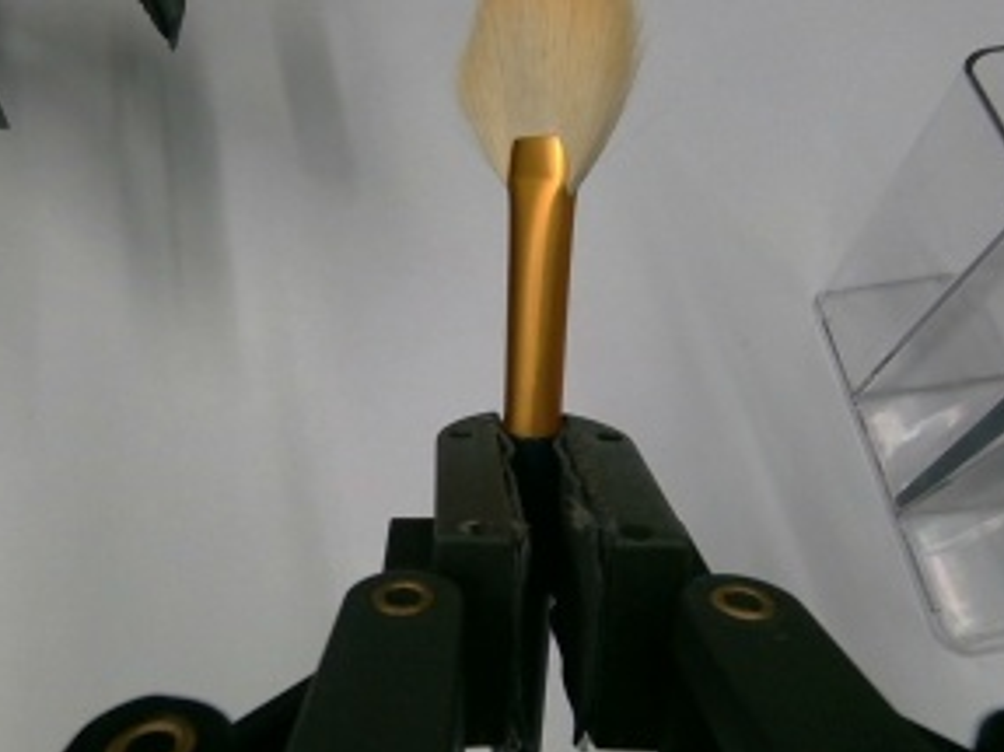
**Question:** Okay, and how long is the gold ferrule seen at 540,201 in centimetres?
**Answer:** Approx. 3.6 centimeters.

